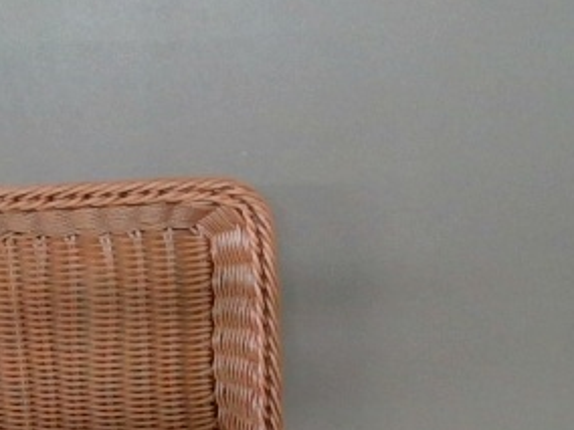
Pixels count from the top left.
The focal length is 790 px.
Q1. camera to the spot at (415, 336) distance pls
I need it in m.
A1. 0.576 m.

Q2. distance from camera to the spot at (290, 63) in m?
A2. 0.537 m.

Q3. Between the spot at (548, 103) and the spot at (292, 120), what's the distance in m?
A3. 0.175 m.

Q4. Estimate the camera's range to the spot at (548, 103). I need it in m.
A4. 0.575 m.

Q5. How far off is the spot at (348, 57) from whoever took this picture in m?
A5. 0.544 m.

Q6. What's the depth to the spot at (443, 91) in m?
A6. 0.559 m.

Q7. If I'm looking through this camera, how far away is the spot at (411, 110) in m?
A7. 0.557 m.

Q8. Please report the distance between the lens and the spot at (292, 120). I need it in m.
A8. 0.541 m.

